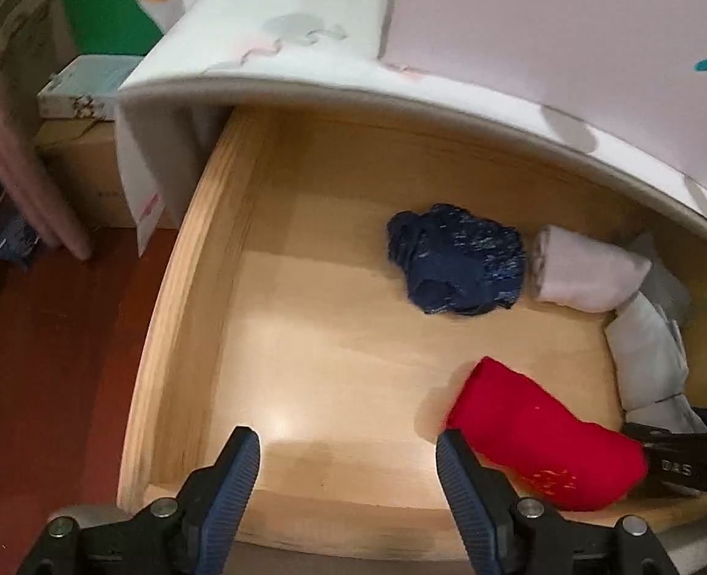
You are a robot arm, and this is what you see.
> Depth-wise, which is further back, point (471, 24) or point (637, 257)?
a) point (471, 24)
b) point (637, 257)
b
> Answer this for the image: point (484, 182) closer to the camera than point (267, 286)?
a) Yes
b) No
b
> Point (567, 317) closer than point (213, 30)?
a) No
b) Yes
a
